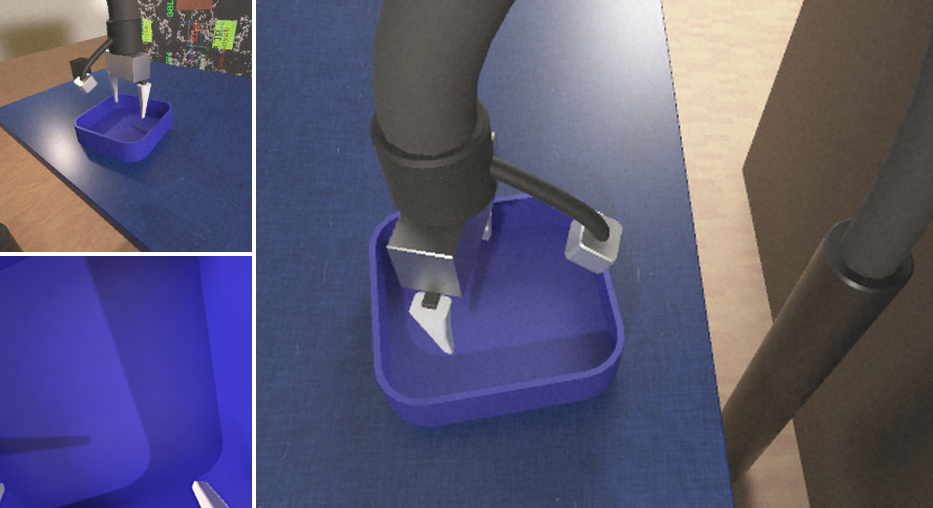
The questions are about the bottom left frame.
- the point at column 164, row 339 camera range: 14 centimetres
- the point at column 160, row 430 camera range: 17 centimetres
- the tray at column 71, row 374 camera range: 14 centimetres
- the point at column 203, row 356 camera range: 15 centimetres
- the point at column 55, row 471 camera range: 17 centimetres
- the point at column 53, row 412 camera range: 15 centimetres
